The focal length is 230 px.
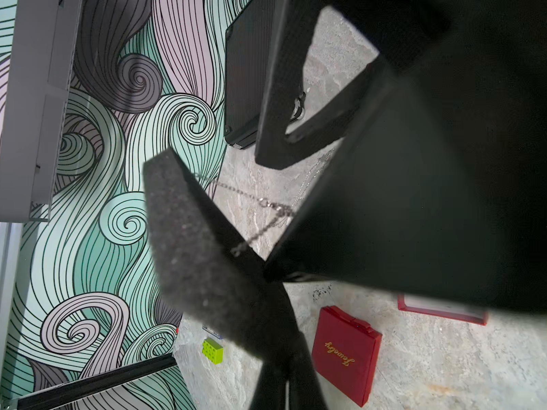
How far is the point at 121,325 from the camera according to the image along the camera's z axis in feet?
2.211

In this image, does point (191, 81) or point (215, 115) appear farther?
point (215, 115)

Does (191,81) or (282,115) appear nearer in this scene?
(282,115)

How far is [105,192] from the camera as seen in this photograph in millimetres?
559

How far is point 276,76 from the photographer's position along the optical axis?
0.081 metres

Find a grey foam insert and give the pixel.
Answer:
[202,255]

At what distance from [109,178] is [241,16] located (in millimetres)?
471

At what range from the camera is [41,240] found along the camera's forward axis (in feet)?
1.693

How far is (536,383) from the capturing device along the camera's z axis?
20.0 centimetres

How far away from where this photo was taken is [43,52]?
1.165 ft

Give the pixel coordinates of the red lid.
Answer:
[346, 355]

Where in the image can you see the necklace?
(266, 203)

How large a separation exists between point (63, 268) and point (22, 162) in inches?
11.70

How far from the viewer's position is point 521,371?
0.208m

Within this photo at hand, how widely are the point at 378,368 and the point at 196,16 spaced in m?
0.756

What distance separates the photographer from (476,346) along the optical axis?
0.233 m

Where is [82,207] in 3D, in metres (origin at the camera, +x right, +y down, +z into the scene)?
(-0.427, 0.005, 0.540)

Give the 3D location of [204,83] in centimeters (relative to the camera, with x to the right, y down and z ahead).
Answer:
(-17.8, -29.8, 61.9)

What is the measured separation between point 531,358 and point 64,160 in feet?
2.530

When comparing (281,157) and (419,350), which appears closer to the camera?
(281,157)
